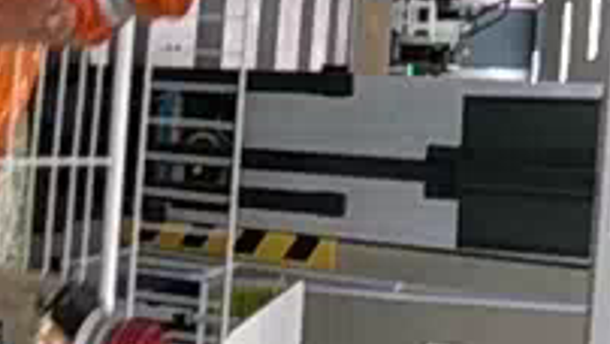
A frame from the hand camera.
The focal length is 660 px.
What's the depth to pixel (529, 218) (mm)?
~1375 millimeters
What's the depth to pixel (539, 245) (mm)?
~1406 millimeters
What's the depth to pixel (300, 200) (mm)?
~1721 millimeters
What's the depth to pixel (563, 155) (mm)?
~1338 millimeters
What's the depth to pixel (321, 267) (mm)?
~2194 millimeters
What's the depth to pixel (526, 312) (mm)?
~2032 millimeters
